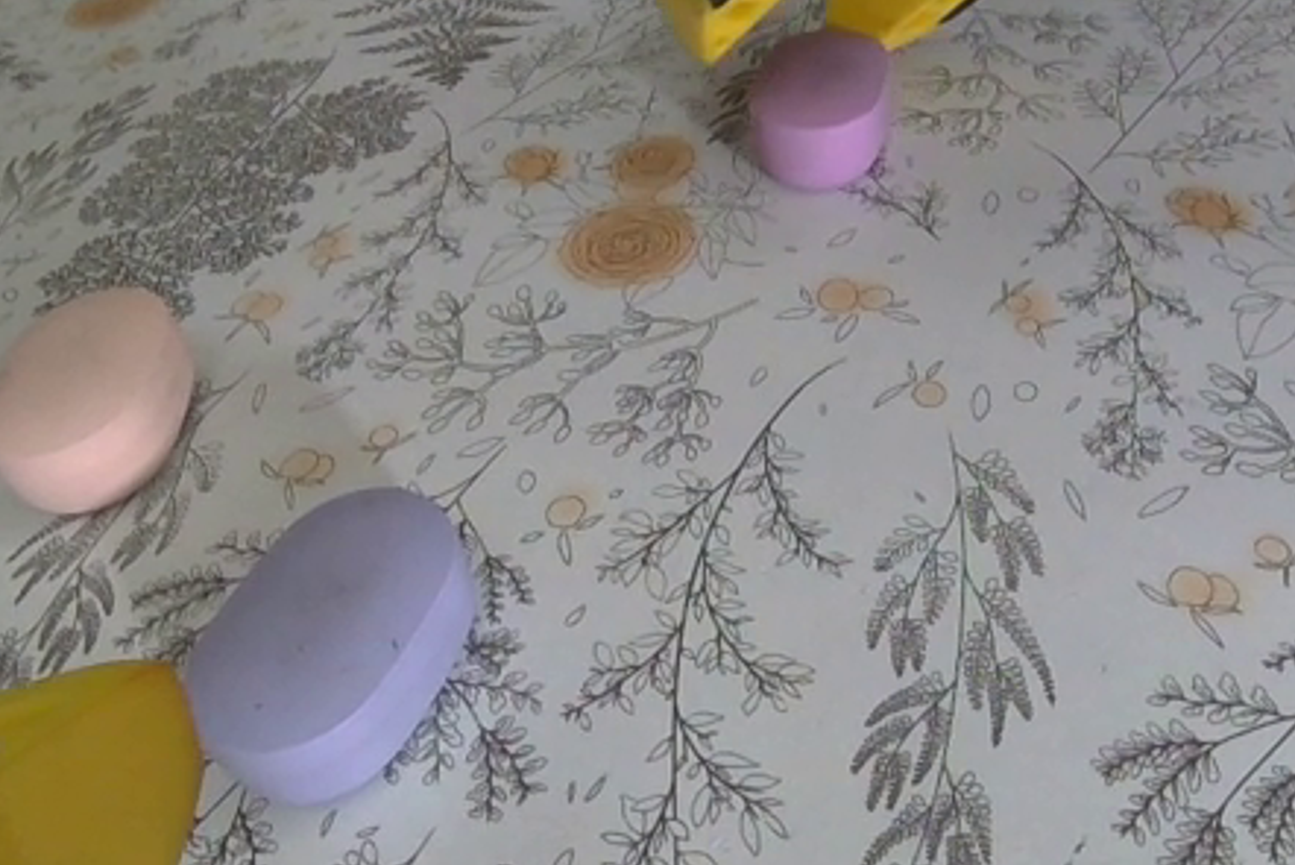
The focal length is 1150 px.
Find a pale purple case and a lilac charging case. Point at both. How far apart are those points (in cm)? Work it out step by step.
Pale purple case: at (821, 107), depth ≈ 33.2 cm
Lilac charging case: at (332, 649), depth ≈ 20.3 cm
Gap in the image plane ≈ 15.2 cm
Depth gap = 33.2 - 20.3 = 12.9 cm
Straight-line distance = sqrt(gap in the image plane^2 + depth gap^2) = sqrt(15.2^2 + 12.9^2) = 19.9 cm
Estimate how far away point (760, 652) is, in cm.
22.5
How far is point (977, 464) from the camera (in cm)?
25.7
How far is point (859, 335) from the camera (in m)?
0.292
